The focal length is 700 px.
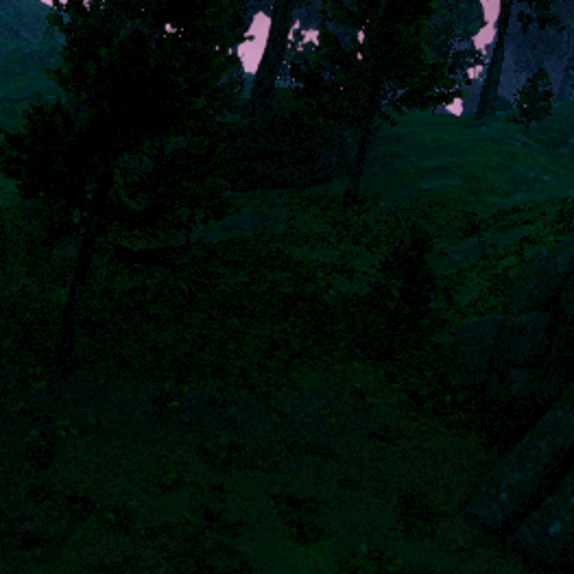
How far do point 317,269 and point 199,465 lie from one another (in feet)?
44.8

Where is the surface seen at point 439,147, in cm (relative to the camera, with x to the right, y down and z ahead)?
(1034, -972, 4826)

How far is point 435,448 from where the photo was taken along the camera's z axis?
1709 cm

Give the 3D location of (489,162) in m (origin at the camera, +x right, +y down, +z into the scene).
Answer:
(12.93, -8.21, 45.94)

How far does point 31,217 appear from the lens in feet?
120

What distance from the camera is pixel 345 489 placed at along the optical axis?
1485 cm

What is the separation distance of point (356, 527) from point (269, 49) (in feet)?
123

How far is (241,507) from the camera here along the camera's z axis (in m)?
13.4

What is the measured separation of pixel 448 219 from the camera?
3757 centimetres

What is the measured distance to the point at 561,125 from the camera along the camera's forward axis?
64.6 m

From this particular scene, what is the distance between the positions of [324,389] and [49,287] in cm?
1354

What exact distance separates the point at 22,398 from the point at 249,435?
17.5 feet

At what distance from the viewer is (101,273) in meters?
28.2

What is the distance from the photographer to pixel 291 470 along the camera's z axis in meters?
15.1

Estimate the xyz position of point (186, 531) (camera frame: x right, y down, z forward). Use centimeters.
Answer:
(-178, 410, 1271)

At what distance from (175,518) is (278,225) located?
22.6 meters

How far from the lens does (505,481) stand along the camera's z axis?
14620mm

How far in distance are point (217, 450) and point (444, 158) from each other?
116ft
